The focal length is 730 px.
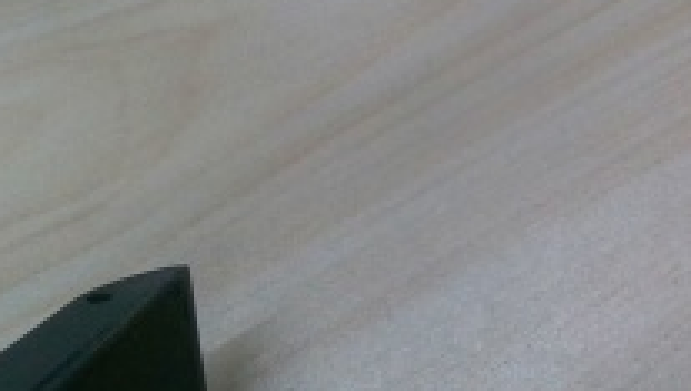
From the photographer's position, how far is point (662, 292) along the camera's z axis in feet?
0.390

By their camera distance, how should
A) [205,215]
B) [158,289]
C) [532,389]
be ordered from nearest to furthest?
[158,289] < [532,389] < [205,215]

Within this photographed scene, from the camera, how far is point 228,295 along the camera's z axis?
13.2cm

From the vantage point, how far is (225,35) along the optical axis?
165mm

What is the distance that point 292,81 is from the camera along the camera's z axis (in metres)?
0.156

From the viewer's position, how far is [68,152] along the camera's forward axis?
0.154m

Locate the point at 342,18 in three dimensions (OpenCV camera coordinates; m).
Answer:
(0.000, -0.038, 0.163)

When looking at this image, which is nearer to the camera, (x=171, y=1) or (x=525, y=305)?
(x=525, y=305)

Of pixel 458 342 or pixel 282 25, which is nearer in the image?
pixel 458 342

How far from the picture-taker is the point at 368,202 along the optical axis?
138 mm

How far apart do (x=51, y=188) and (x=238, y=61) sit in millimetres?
44

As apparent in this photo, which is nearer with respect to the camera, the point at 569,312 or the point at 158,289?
the point at 158,289

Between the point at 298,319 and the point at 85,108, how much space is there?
0.066m

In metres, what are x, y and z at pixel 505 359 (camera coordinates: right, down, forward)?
(0.027, 0.027, 0.118)

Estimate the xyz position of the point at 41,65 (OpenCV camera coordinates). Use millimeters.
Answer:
(-62, -27, 168)

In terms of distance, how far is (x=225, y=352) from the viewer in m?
0.127

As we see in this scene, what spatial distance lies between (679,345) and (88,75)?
12.9 centimetres

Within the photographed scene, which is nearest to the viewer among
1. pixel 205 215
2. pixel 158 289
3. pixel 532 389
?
pixel 158 289

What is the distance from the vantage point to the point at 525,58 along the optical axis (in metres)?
0.150

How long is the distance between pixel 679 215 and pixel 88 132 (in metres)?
0.116

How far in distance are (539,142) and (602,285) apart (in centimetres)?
3.2

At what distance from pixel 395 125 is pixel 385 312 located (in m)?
0.040

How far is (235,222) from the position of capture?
14.0cm
